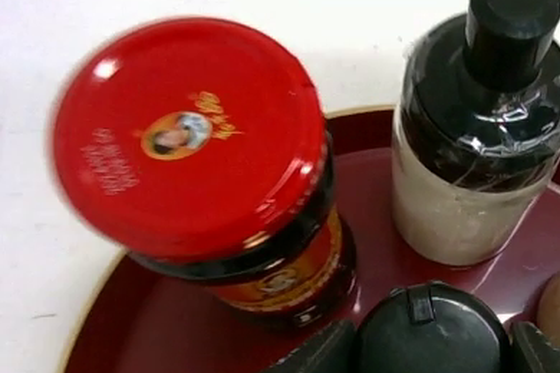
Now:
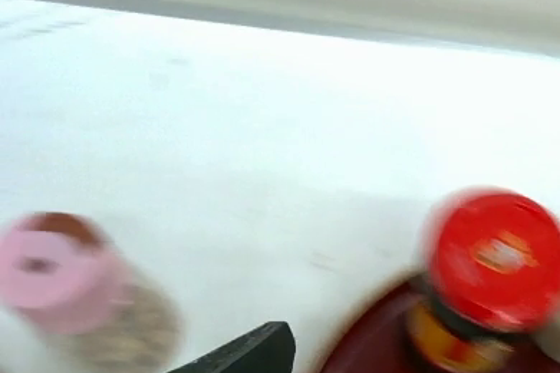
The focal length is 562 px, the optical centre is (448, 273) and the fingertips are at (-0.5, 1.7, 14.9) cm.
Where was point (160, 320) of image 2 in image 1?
out of view
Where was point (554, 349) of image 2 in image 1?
[421, 243]
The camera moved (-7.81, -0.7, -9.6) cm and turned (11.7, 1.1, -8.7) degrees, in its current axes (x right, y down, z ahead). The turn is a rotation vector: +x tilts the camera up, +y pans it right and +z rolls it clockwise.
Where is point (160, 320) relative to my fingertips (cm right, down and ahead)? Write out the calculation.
In image 1: out of view, so can't triangulate
Depth by eye ≈ 32.8 cm
Right of the camera ≈ -17.0 cm
Down from the camera ≈ 2.8 cm
Offset = (right, down, depth) − fingertips = (-17.0, 2.8, 32.8) − (-0.5, 1.7, 14.9) = (-16.5, 1.1, 17.9) cm
Is that point where the fingertips would close? no
